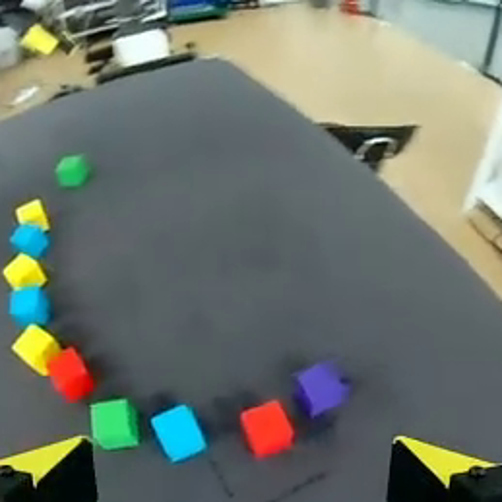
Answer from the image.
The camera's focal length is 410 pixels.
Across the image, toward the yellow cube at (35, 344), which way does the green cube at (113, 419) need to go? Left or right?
Left.
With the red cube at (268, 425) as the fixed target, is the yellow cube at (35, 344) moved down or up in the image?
Down.
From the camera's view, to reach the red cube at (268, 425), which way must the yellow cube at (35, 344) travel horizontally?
Right.
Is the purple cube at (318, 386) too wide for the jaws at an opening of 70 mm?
No.
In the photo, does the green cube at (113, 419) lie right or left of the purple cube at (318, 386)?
Left.
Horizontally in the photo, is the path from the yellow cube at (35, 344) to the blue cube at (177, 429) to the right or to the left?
Right.
